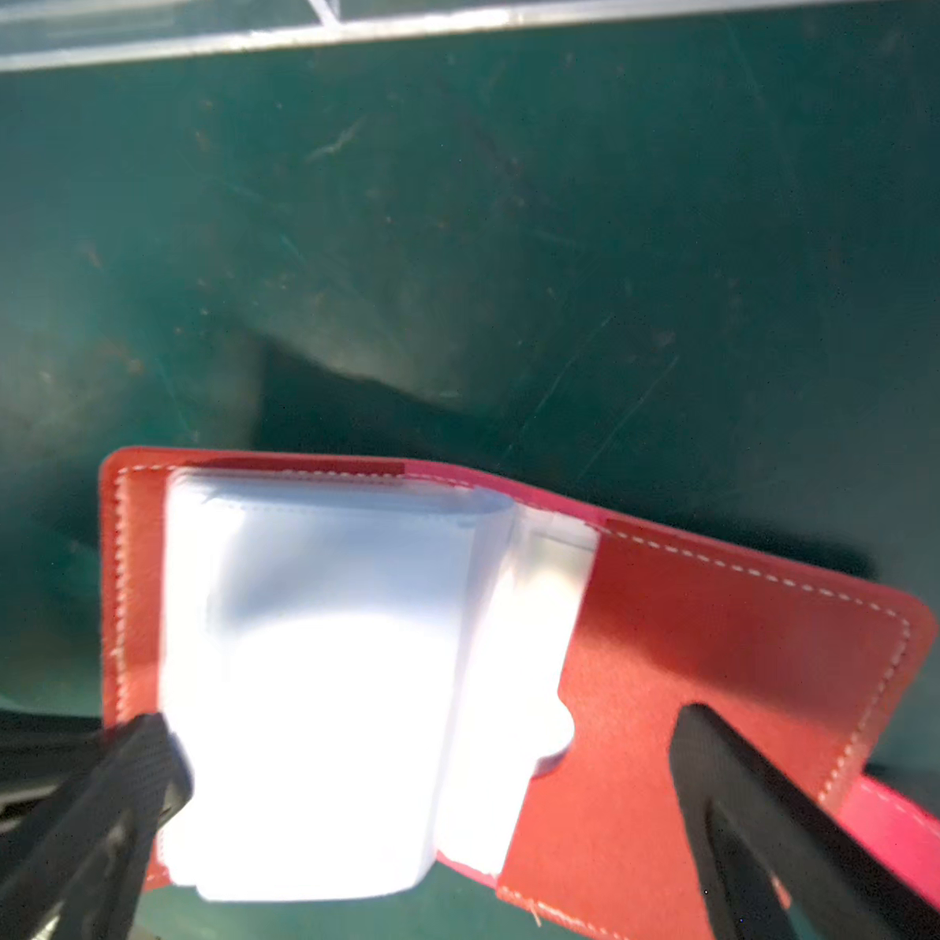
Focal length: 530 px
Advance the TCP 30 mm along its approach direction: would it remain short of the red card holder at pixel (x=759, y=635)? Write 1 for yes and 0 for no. 0
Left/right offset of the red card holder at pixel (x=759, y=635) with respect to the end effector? 7.1 cm to the right.
